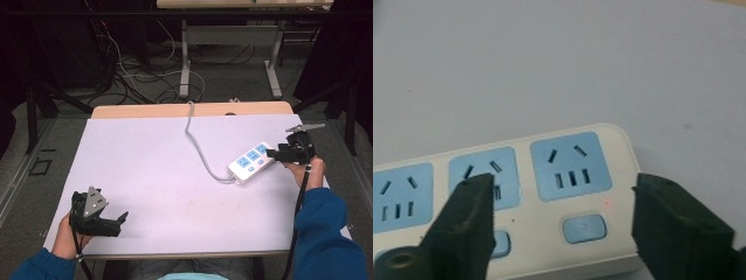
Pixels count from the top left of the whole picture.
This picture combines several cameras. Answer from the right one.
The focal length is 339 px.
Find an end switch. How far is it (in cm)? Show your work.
Location: (581, 227)
Edge pixels: (563, 231), (605, 226)
Size in the image = √((605 − 563)² + (231 − 226)²) = 42 px
Real size ≈ 1.8 cm
Depth = focal length × real size / size in the image = 339 × 1.8 / 42 = 14.5 cm
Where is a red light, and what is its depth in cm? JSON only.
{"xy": [608, 204], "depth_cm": 14.9}
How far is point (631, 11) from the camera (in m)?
0.260
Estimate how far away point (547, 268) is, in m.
0.139
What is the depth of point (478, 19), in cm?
27.6
